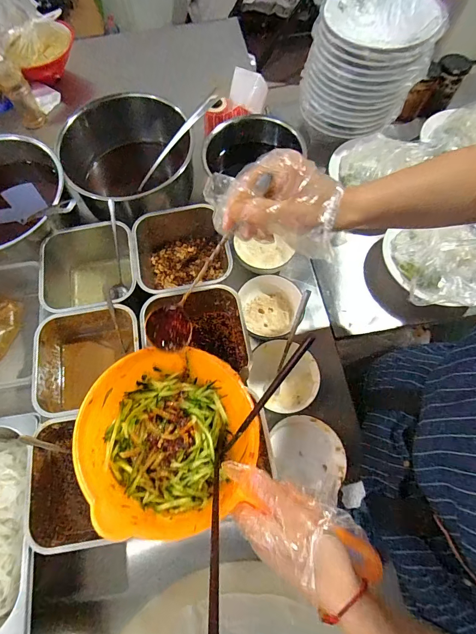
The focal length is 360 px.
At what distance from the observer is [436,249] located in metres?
0.610

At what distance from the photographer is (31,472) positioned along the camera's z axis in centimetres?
46.8

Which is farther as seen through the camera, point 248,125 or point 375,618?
point 248,125

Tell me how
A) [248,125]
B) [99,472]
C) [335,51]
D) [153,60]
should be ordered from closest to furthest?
[99,472] → [335,51] → [248,125] → [153,60]

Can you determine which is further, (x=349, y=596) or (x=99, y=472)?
(x=99, y=472)

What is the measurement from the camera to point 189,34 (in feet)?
3.202

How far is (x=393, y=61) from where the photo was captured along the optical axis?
24.01 inches

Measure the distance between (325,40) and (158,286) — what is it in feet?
1.771

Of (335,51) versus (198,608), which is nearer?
(198,608)

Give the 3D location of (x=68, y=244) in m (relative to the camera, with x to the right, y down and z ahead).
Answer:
(-0.322, -0.139, 0.641)

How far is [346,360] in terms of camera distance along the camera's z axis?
0.785m

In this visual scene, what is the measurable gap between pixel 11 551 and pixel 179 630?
25.3cm

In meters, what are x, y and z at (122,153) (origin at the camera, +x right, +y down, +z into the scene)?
(-0.263, -0.372, 0.764)

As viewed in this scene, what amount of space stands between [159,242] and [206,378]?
34.2cm

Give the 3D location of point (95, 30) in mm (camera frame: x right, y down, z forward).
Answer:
(-767, -1543, 1777)

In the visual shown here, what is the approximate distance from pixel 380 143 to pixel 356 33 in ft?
0.689

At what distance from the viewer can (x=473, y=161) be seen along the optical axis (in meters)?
0.384

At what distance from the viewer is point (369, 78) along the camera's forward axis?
0.637 metres

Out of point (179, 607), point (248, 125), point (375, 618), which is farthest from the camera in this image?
point (248, 125)

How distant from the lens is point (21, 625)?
16.70 inches

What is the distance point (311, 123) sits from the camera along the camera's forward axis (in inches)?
30.07

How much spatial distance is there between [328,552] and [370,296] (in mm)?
461
